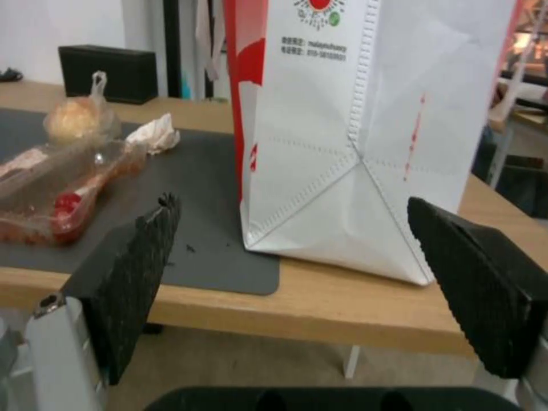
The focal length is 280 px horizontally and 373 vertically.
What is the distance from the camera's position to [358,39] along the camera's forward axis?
22.8 centimetres

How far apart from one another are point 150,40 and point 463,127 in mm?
996

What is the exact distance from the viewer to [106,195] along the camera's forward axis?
0.374 meters

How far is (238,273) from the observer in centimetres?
28.5

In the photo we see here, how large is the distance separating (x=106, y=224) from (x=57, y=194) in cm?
8.2

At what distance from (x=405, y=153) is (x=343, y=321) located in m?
0.125

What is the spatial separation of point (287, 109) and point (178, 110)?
0.542m

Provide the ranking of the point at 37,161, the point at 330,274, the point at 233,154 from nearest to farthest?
the point at 330,274 < the point at 37,161 < the point at 233,154

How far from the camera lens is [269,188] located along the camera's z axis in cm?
28.4

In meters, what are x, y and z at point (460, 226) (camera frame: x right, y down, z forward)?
(0.064, 0.005, 0.096)

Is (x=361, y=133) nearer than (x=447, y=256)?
No

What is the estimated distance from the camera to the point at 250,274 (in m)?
0.285

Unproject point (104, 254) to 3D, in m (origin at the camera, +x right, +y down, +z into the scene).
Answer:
(-0.051, 0.011, 0.084)

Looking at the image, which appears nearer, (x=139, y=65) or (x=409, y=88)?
(x=409, y=88)

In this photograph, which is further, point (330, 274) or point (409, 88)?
point (330, 274)

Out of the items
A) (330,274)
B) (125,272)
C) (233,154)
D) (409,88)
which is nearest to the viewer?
(125,272)

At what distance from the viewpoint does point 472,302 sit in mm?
87

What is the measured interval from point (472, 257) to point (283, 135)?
19.6cm

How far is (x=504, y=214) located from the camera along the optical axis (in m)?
0.449

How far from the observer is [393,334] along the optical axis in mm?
254

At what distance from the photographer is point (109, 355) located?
0.075m

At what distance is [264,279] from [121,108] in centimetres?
61.3

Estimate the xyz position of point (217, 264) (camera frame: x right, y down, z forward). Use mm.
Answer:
(-61, 46, 295)
